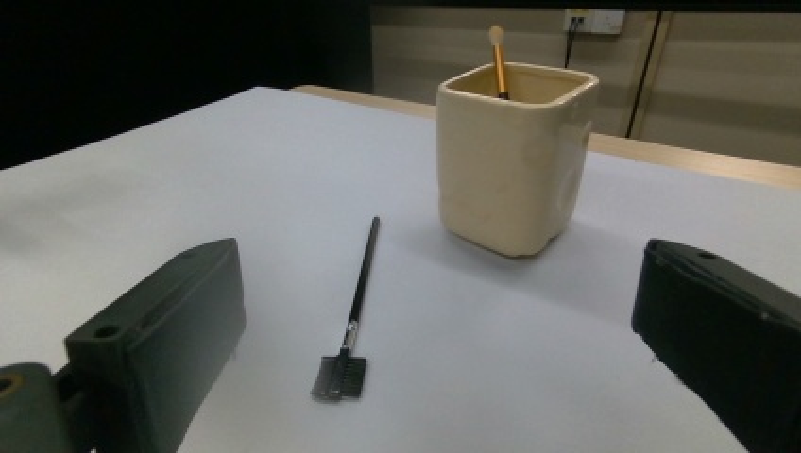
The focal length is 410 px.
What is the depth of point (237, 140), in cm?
50.4
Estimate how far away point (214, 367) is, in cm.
7.6
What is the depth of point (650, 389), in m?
0.198
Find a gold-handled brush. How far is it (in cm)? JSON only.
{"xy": [499, 63], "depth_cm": 29.1}
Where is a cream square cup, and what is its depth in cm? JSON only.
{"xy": [514, 168], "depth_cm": 24.0}
